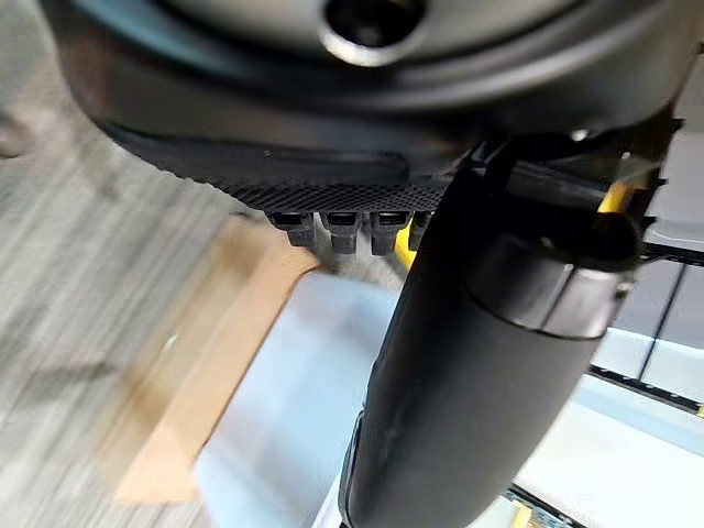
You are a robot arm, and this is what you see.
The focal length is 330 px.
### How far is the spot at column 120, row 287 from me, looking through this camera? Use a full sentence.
The camera is separated from the spot at column 120, row 287 by 62.2 centimetres.

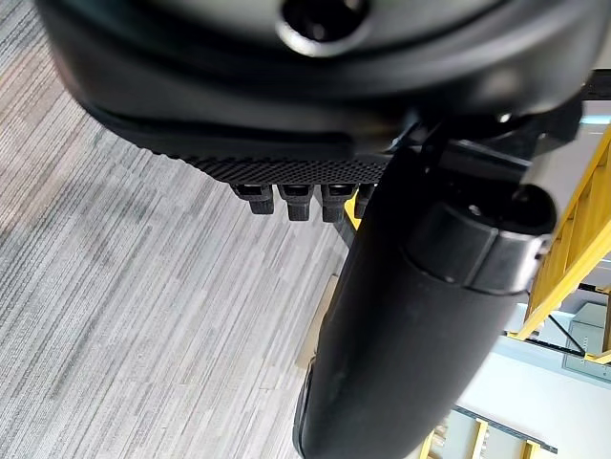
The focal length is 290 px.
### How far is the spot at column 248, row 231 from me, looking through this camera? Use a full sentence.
The camera is separated from the spot at column 248, row 231 by 102.2 centimetres.

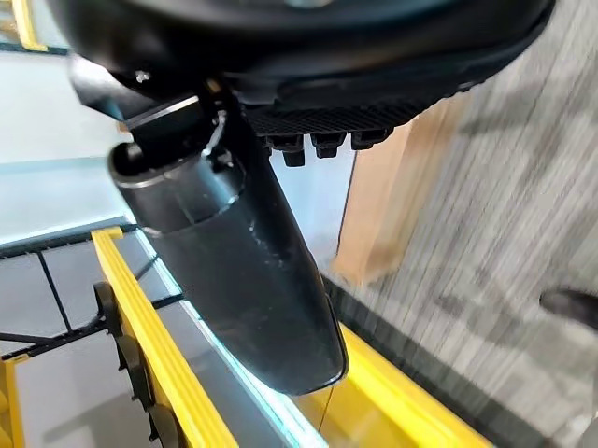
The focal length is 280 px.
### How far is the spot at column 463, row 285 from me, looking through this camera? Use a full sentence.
The camera is separated from the spot at column 463, row 285 by 71.7 centimetres.

